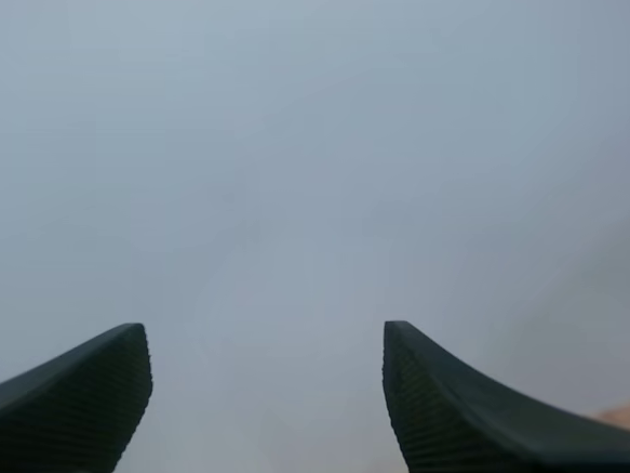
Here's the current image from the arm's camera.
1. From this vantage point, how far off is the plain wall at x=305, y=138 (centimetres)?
That's 23.1 centimetres.
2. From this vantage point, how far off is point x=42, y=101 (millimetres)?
That's 196 millimetres.
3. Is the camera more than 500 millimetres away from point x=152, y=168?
no
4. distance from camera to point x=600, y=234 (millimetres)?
Somewhere near 312 millimetres.
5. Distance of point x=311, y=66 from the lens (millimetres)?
Roughly 211 millimetres.
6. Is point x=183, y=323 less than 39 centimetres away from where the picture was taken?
yes
